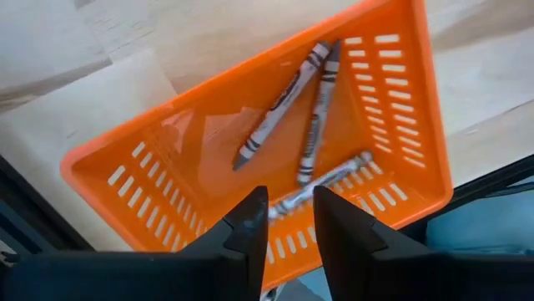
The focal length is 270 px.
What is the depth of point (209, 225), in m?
0.188
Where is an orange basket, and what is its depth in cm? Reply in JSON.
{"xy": [400, 117], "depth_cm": 14.0}
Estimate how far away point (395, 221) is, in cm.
14.5
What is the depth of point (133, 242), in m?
0.124
